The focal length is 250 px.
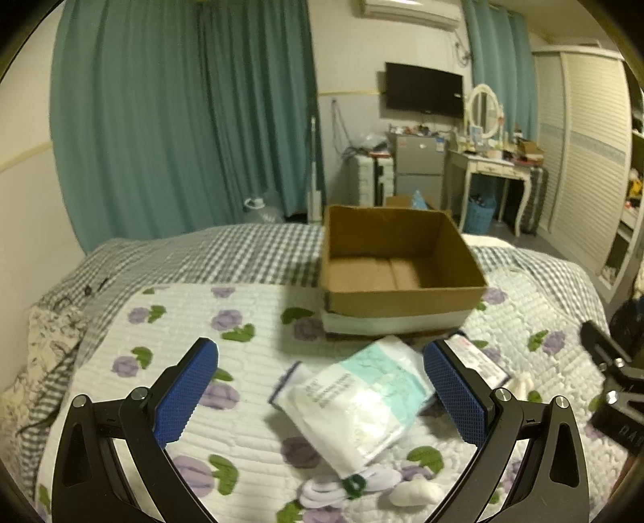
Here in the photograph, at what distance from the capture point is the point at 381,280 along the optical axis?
0.421 meters

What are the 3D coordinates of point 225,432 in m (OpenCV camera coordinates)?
(-0.103, 0.177, 0.215)

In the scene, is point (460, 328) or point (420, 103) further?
point (420, 103)

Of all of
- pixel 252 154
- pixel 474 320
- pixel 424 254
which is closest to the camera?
pixel 474 320

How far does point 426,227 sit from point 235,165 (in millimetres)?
2006

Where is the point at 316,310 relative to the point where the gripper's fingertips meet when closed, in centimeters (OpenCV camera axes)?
(-0.4, 2.7, 25.2)

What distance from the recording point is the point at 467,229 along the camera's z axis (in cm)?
184.1

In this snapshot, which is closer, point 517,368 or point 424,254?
point 517,368

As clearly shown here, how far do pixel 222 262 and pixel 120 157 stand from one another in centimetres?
96.0

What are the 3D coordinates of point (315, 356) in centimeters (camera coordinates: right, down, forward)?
(-0.5, 11.7, 32.5)

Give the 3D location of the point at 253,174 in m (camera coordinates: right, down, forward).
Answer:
(-0.585, -0.853, 2.046)

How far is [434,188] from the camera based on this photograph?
1.695 metres

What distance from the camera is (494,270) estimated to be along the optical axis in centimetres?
40.1

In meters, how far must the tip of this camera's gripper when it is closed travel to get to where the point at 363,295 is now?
0.144

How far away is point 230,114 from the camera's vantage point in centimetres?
170.9

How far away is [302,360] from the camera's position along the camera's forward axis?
1.047 ft

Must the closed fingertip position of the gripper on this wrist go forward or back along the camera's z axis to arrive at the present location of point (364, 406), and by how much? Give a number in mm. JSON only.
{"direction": "forward", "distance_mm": 73}

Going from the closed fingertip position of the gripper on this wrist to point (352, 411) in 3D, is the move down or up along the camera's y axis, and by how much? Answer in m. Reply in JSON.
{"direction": "down", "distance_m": 0.094}

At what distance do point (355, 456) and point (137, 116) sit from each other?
152.7 centimetres

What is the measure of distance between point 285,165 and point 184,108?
1.008m

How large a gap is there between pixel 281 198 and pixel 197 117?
105.1cm

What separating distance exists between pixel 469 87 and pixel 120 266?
2620 millimetres

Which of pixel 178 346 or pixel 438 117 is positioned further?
pixel 438 117

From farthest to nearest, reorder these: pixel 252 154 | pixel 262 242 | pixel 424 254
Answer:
pixel 252 154, pixel 262 242, pixel 424 254

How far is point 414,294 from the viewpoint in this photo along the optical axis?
10.51 inches

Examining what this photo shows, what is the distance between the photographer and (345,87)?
159.6 cm

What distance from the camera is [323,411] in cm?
20.2
